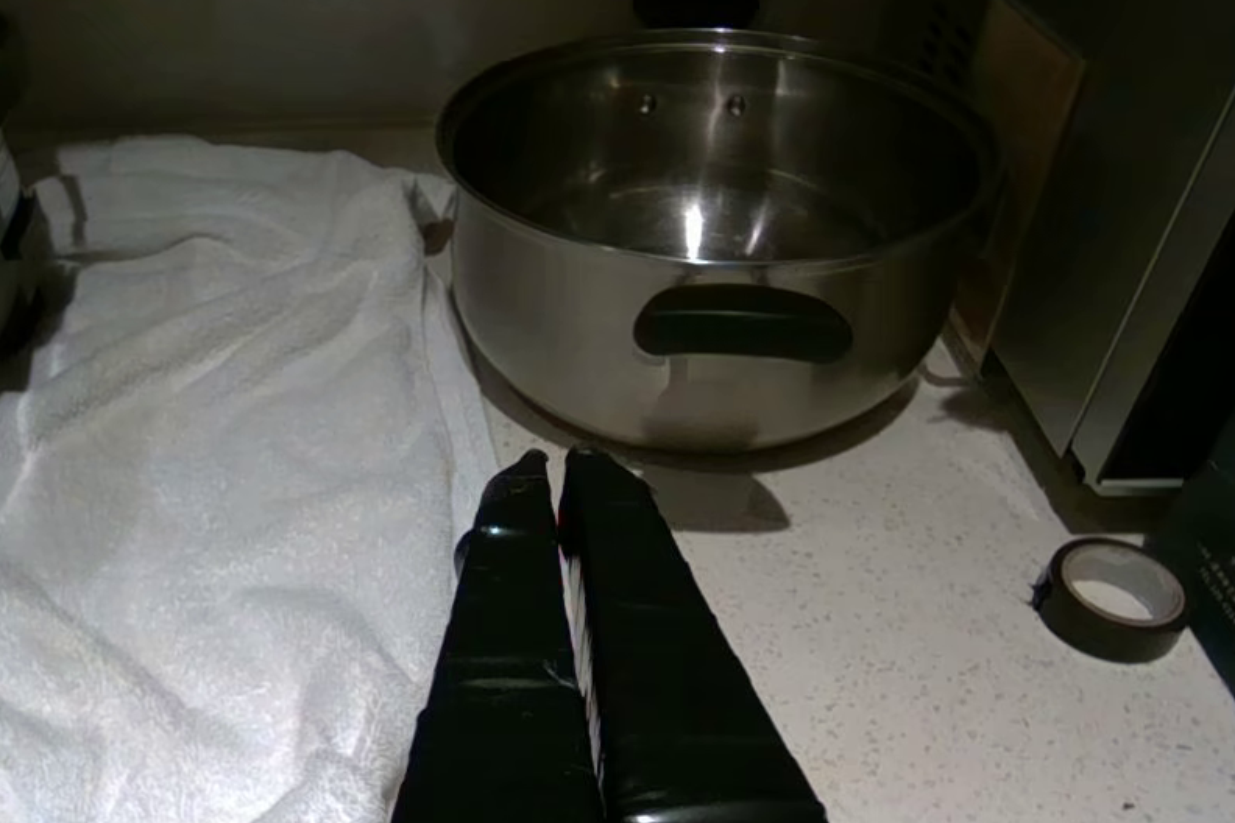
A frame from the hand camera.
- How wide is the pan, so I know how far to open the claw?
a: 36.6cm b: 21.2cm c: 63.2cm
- b
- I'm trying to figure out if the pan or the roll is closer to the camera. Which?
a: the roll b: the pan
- a
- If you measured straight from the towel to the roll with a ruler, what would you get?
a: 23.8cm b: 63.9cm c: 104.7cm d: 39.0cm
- d
